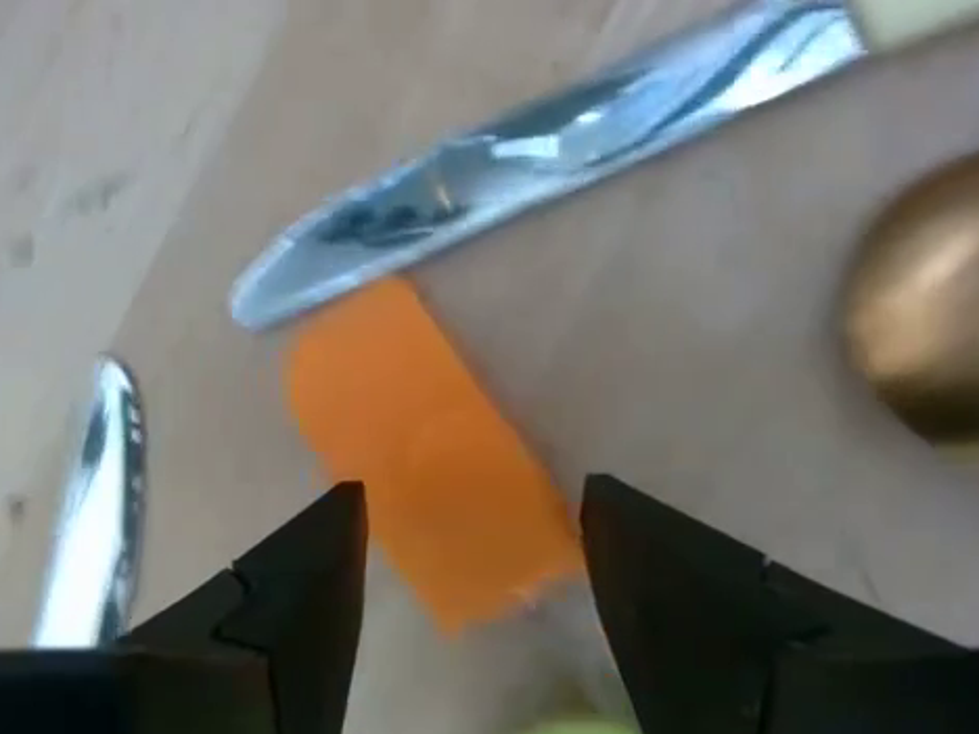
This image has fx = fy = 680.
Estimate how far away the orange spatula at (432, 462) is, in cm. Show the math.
Actual span ≈ 6.1 cm
Edges: (326, 309), (526, 598)
Span in pixels = sqrt((526 - 326)^2 + (598 - 309)^2) = 351 px
Distance = focal length * actual span / span in pixels = 680 * 6.1 / 351 = 11.8 cm
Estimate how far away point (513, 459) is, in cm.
11.4
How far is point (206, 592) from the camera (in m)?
0.069
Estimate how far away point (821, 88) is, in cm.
10.6
